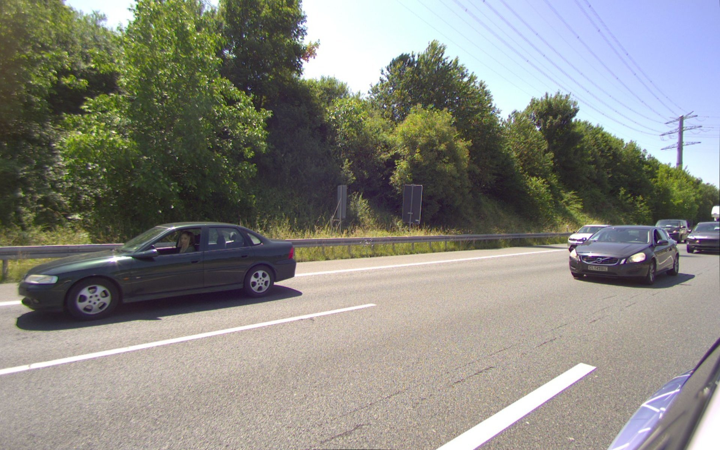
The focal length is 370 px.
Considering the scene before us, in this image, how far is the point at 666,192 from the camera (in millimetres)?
63760

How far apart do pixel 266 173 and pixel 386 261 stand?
452 inches

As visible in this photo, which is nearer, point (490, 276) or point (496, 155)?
point (490, 276)

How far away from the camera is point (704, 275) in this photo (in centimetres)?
1083

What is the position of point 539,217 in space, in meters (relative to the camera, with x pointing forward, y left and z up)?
(34.53, -17.05, 0.30)

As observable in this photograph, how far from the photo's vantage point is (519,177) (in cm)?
3547

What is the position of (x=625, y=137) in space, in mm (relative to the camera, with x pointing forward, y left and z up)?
(69433, -50439, 14902)

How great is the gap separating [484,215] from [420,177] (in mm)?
9948

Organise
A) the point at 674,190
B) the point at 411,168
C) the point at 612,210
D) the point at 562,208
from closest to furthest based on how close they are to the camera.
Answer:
the point at 411,168, the point at 562,208, the point at 612,210, the point at 674,190

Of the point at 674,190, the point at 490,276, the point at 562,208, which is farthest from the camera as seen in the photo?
the point at 674,190

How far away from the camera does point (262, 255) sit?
282 inches

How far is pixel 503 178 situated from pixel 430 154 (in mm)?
16599

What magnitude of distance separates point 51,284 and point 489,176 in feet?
97.7

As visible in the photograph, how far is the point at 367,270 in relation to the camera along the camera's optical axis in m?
11.0

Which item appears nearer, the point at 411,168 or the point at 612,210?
the point at 411,168

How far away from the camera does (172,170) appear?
15.5 m

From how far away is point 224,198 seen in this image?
1732 centimetres

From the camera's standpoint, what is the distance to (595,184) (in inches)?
2177

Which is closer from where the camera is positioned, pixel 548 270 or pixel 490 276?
pixel 490 276

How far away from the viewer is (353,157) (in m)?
25.6

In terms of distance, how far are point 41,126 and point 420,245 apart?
1800 cm

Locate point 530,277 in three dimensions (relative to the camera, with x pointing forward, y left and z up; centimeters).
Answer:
(980, -461, -145)

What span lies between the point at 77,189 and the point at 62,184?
1.68 ft
